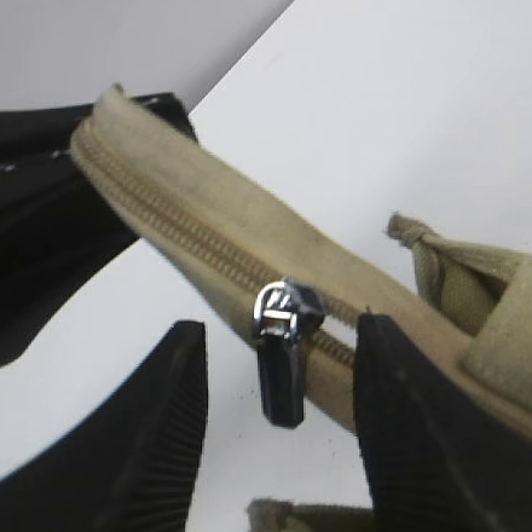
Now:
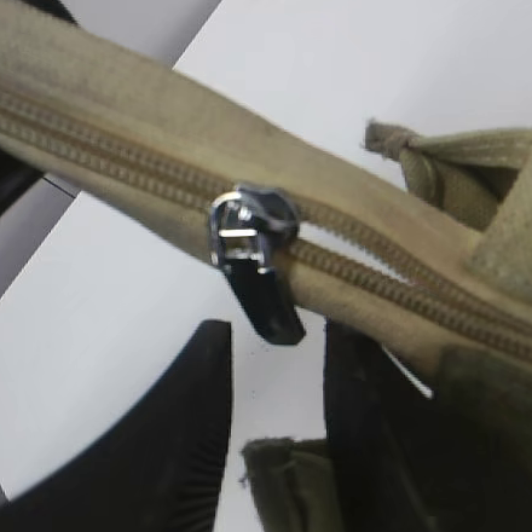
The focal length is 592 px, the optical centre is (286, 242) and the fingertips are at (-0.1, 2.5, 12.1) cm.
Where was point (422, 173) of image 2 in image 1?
[429, 264]
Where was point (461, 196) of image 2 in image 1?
[459, 286]
